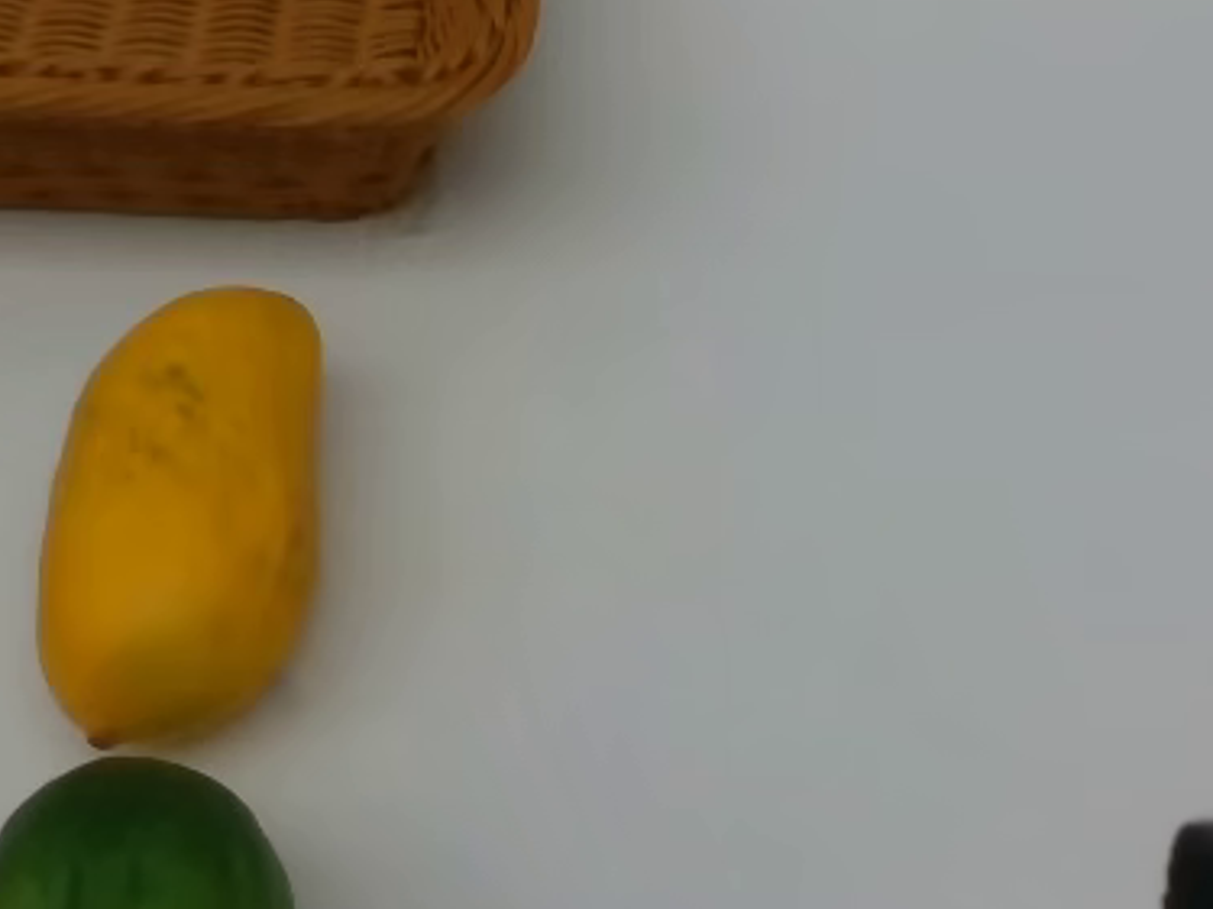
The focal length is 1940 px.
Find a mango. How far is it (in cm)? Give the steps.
Location: (179, 506)
Opposite edges: (51, 513), (319, 518)
Size in pixels = sqrt((319 - 51)**2 + (518 - 513)**2) = 268 px
Actual size ~ 5.8 cm
Distance from the camera = focal length * actual size / size in pixels = 1940 * 5.8 / 268 = 42.0 cm
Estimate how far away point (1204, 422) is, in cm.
48.4
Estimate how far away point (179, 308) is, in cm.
45.7
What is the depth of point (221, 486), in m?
0.412
